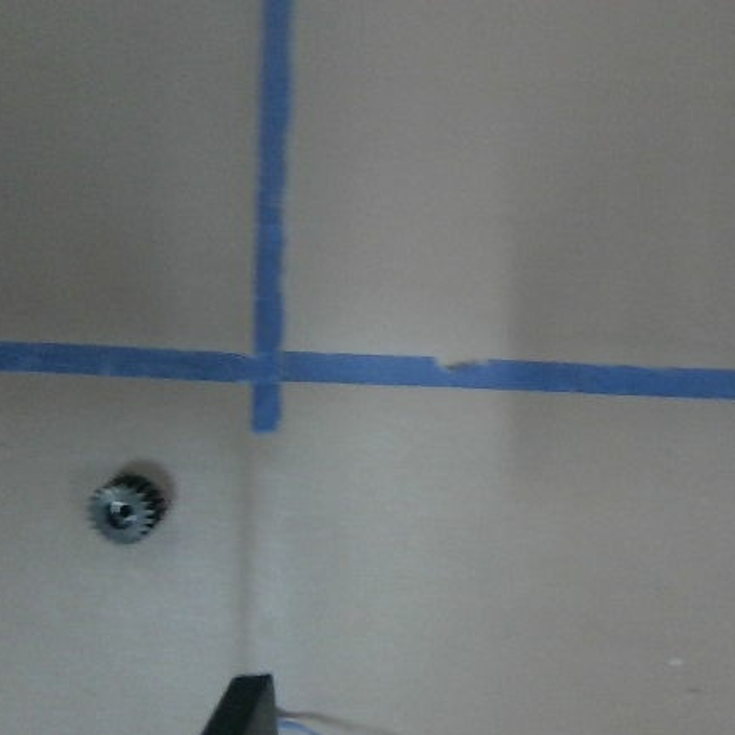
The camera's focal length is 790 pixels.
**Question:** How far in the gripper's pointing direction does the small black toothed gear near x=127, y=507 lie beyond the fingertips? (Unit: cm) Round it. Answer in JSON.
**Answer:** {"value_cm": 13}

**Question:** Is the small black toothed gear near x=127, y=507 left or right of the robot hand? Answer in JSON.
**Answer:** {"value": "left"}

